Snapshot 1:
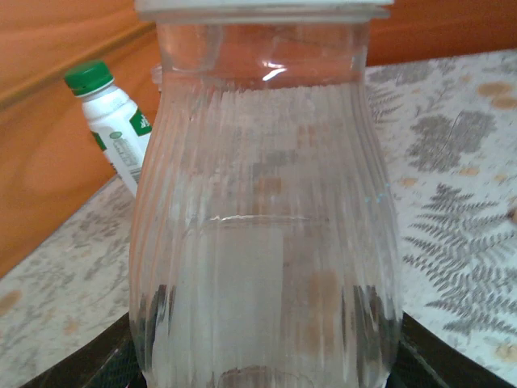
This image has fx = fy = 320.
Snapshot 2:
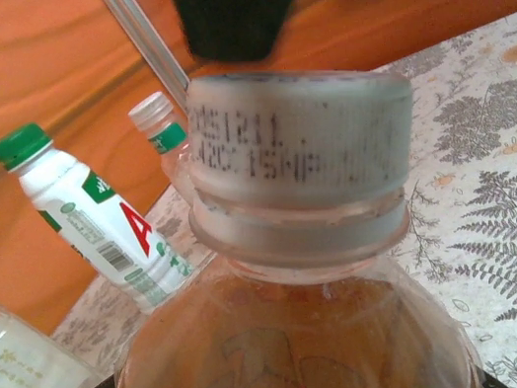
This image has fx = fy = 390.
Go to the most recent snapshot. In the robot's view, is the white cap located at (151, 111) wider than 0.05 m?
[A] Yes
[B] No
[B]
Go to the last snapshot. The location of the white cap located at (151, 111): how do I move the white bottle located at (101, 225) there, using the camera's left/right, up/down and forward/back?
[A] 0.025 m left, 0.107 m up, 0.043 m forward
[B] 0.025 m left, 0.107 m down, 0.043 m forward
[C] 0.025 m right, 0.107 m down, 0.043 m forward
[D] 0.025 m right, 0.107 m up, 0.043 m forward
[D]
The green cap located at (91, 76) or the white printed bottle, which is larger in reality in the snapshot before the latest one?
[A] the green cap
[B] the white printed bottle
[B]
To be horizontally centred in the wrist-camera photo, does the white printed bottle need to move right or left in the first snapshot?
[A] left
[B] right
[B]
